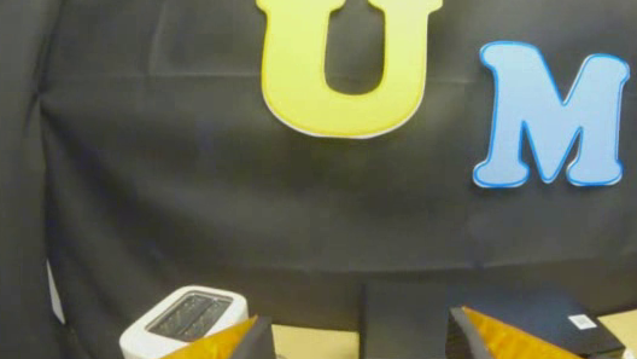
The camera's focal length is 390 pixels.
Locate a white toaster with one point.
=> [183, 318]
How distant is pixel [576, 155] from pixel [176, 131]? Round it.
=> around 0.80 m
